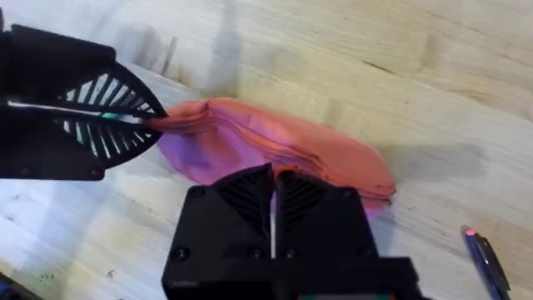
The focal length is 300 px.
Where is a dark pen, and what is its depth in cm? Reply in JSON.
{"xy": [486, 256], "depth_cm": 26.2}
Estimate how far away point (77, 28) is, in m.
0.359
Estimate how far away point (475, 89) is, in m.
0.280
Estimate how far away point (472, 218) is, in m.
0.273
